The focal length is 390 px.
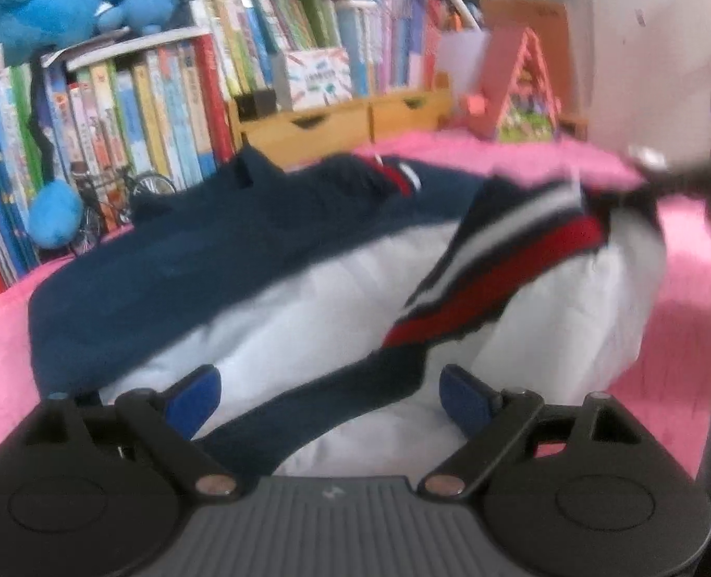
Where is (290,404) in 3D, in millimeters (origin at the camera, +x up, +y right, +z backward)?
(-62, -34, -197)

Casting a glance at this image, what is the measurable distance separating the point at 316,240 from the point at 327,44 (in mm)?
466

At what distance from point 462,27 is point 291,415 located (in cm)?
82.1

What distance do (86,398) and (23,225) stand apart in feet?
0.973

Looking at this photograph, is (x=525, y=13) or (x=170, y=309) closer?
(x=170, y=309)

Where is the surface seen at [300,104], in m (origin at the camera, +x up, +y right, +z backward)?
(0.282, -0.082, -0.547)

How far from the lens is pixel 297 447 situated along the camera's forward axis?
175 millimetres

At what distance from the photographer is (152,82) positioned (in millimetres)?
412

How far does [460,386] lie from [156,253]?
0.958ft

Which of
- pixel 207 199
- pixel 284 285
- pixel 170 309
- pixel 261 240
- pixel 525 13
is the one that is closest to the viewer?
pixel 170 309

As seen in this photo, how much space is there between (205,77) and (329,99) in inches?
8.18

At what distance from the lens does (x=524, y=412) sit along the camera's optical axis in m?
0.084

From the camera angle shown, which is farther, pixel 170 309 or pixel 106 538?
pixel 170 309

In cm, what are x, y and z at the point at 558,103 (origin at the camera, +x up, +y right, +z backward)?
(37.1, 42.0, -65.2)

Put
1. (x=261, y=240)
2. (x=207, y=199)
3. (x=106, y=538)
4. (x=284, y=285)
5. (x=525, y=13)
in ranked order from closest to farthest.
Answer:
(x=106, y=538)
(x=284, y=285)
(x=261, y=240)
(x=207, y=199)
(x=525, y=13)

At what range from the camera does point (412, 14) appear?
64.7 cm

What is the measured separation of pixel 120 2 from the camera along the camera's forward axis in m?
0.336

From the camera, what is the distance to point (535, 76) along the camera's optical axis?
60.3 centimetres

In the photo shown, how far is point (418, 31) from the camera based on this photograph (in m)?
0.675

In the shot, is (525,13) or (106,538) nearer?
(106,538)

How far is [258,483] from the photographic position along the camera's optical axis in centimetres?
6.0

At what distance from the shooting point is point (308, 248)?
31.0cm

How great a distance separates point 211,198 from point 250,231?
0.139 meters
